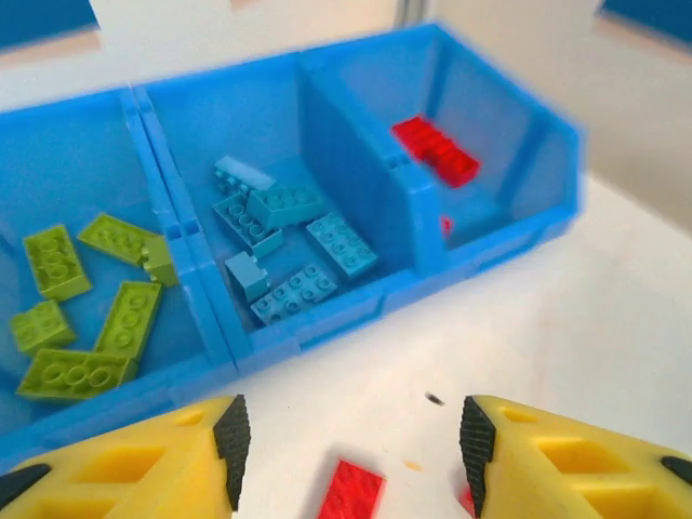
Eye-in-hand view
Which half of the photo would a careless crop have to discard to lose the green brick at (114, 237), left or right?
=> left
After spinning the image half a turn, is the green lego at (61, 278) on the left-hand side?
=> no
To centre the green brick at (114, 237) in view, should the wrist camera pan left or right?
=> left
